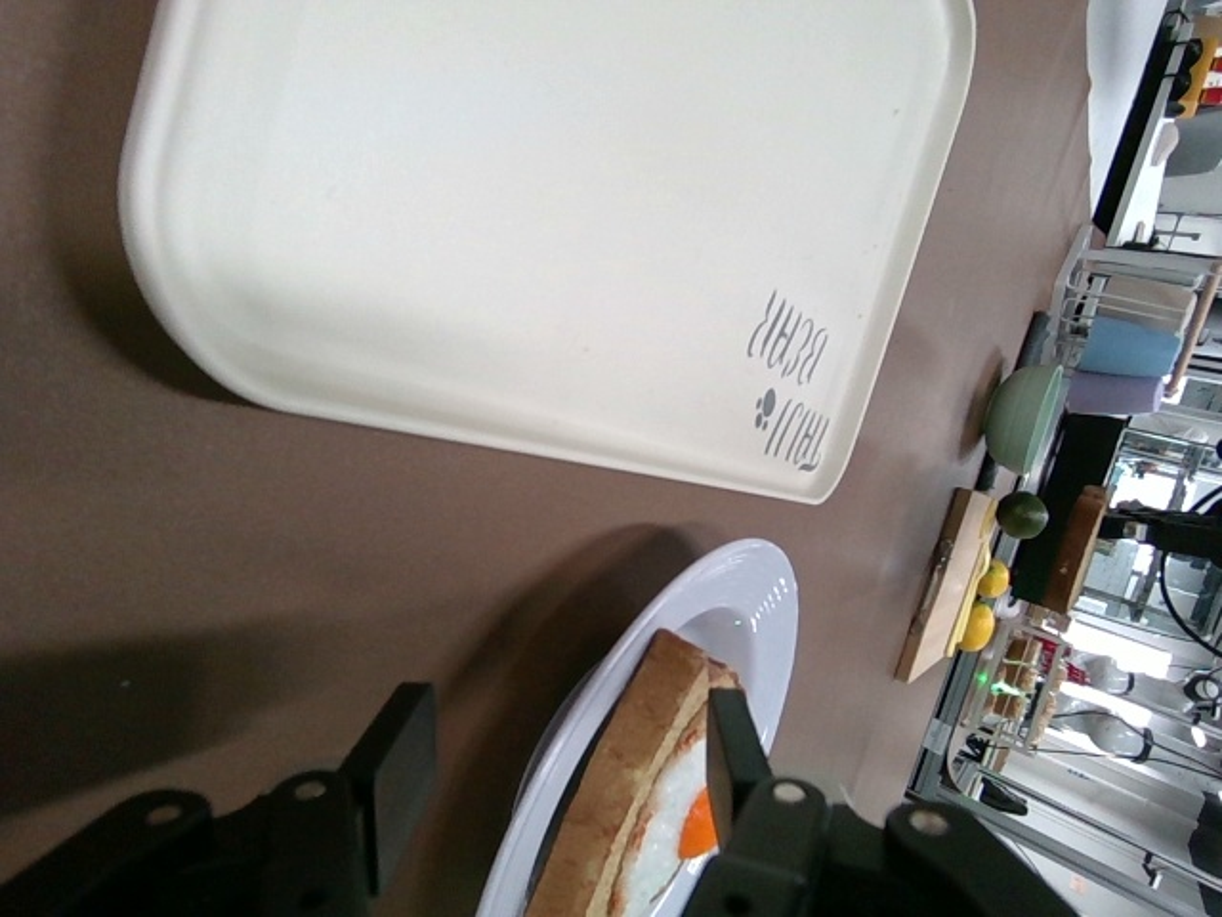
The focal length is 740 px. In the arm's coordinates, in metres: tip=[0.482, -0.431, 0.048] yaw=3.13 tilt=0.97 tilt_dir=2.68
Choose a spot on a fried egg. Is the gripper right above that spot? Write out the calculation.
Fried egg: pixel (661, 837)
Spot straight below the gripper: (406, 647)
Offset right in the picture: about 0.058 m
Offset up in the picture: about -0.103 m
Picture right, in the arm's axes = (cos(yaw), sin(yaw)) = (cos(3.13), sin(3.13)) = (-1.000, 0.012)
Picture up, in the arm's axes = (-sin(yaw), cos(yaw)) = (-0.012, -1.000)
Move = offset right * picture right + offset up * picture up = 0.058 * (-1.000, 0.012) + (-0.103) * (-0.012, -1.000) = (-0.057, 0.104) m
New position = tip + move = (0.482, -0.431) + (-0.057, 0.104) = (0.425, -0.327) m
Length of the move = sqrt((-0.057)^2 + 0.104^2) = 0.119 m
Lined up (within 0.02 m)? 0.119 >= 0.02, so no
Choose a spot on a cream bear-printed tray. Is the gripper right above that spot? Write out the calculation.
Cream bear-printed tray: pixel (533, 213)
Spot straight below the gripper: (406, 647)
Offset right in the picture: about 0.054 m
Offset up in the picture: about 0.104 m
Picture right, in the arm's axes = (cos(yaw), sin(yaw)) = (cos(3.13), sin(3.13)) = (-1.000, 0.012)
Picture up, in the arm's axes = (-sin(yaw), cos(yaw)) = (-0.012, -1.000)
Move = offset right * picture right + offset up * picture up = 0.054 * (-1.000, 0.012) + 0.104 * (-0.012, -1.000) = (-0.055, -0.103) m
New position = tip + move = (0.482, -0.431) + (-0.055, -0.103) = (0.427, -0.534) m
Length of the move = sqrt((-0.055)^2 + (-0.103)^2) = 0.117 m
Lined up (within 0.02 m)? 0.117 >= 0.02, so no
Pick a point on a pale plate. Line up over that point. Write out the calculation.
Pale plate: pixel (755, 600)
Spot straight below the gripper: (406, 647)
Offset right in the picture: about 0.146 m
Offset up in the picture: about -0.059 m, ignoring height (the point only appears above the landing spot because of the viewpoint)
Picture right, in the arm's axes = (cos(yaw), sin(yaw)) = (cos(3.13), sin(3.13)) = (-1.000, 0.012)
Picture up, in the arm's axes = (-sin(yaw), cos(yaw)) = (-0.012, -1.000)
Move = offset right * picture right + offset up * picture up = 0.146 * (-1.000, 0.012) + (-0.059) * (-0.012, -1.000) = (-0.145, 0.061) m
New position = tip + move = (0.482, -0.431) + (-0.145, 0.061) = (0.337, -0.370) m
Length of the move = sqrt((-0.145)^2 + 0.061^2) = 0.157 m
Lined up before the move (within 0.02 m)? 0.157 >= 0.02, so no
